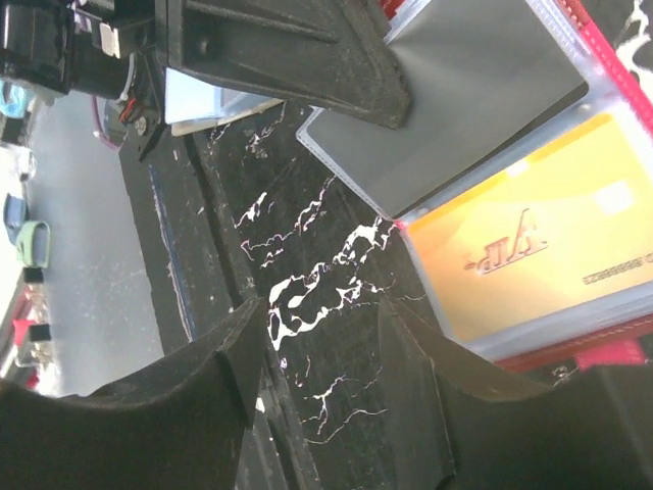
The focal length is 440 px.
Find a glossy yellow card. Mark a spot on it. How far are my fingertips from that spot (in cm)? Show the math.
Where the fingertips would meet: at (321, 306), depth ≈ 14.9 cm
Glossy yellow card: at (562, 234), depth ≈ 15.1 cm
Forward = object depth - fingertip depth = 15.1 - 14.9 = 0.2 cm
Right of the fingertips ≈ 8.2 cm
Down from the fingertips ≈ -2.4 cm
Straight-line distance = sqrt(forward^2 + right^2 + down^2) = sqrt(0.2^2 + 8.2^2 + (-2.4)^2) = 8.5 cm
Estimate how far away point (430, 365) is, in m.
0.084
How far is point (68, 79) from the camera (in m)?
0.426
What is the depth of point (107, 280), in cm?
53.2
